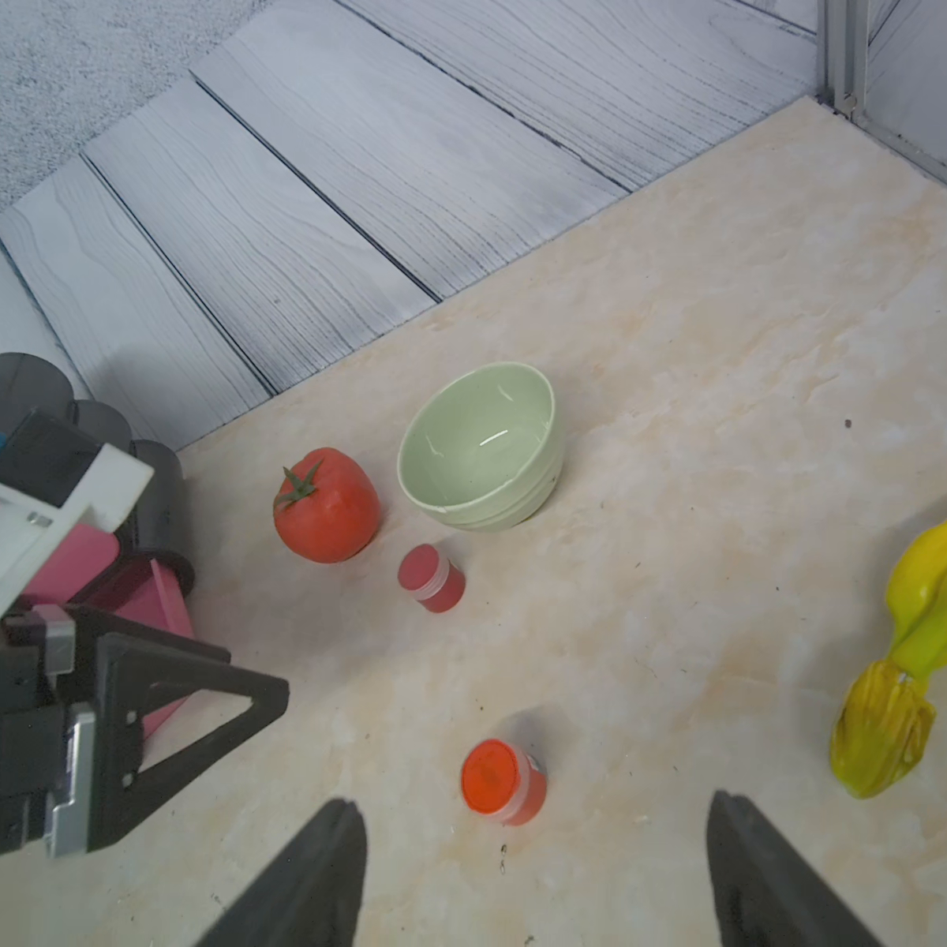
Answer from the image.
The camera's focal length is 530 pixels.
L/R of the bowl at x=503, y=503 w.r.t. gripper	Left.
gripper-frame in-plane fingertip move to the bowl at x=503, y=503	Left 2.3 centimetres and down 5.3 centimetres.
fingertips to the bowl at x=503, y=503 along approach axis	21.8 centimetres.
